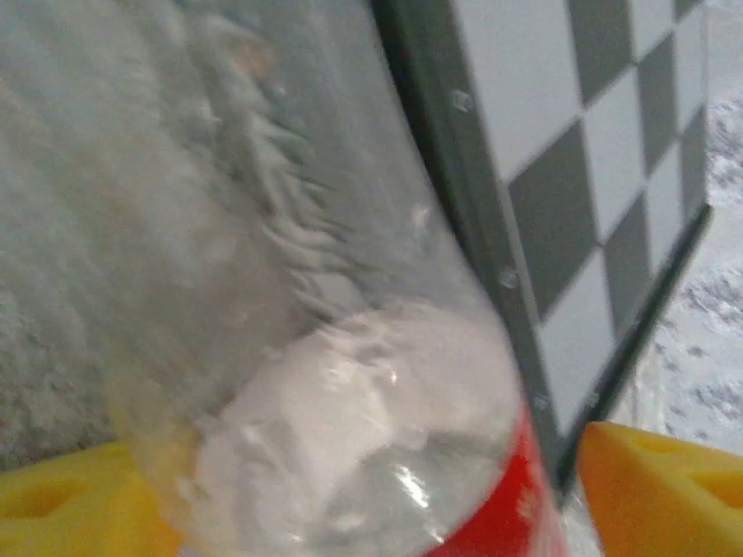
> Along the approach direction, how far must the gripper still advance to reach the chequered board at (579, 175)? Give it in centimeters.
4.8 cm.
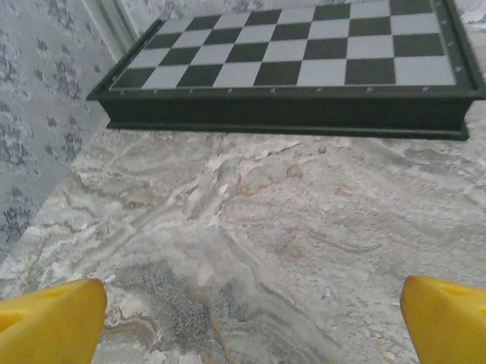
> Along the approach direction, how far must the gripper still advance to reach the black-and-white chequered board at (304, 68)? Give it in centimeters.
22.2 cm.
